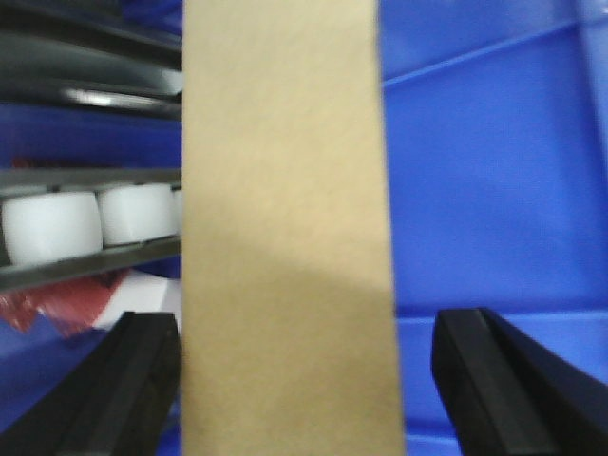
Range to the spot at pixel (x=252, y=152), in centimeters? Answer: 11.4 cm
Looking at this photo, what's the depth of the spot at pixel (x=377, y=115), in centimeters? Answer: 11.0 cm
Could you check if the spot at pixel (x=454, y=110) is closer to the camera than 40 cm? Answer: Yes
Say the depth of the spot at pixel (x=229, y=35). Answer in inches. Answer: 4.8 in
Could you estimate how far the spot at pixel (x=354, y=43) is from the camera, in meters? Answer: 0.112 m
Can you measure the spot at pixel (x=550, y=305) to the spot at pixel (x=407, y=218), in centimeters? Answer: 8.7 cm
